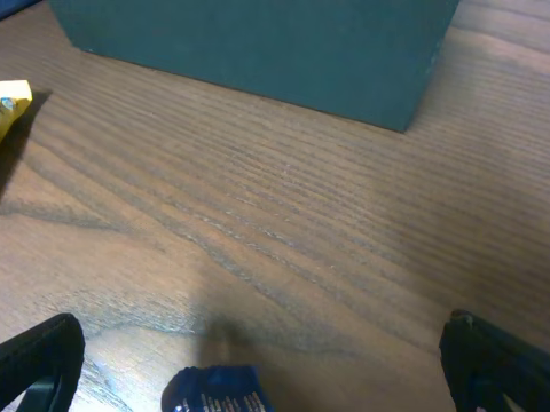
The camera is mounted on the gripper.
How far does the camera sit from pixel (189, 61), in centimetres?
19.0 centimetres from the camera.
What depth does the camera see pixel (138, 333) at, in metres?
About 0.146 metres from the camera.
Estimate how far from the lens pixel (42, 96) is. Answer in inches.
I'd say 8.1 inches.
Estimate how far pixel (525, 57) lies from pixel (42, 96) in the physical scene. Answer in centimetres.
Around 27.3 centimetres.
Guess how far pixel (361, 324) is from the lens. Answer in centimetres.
Maybe 14.6 centimetres.
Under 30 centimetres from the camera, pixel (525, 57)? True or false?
true
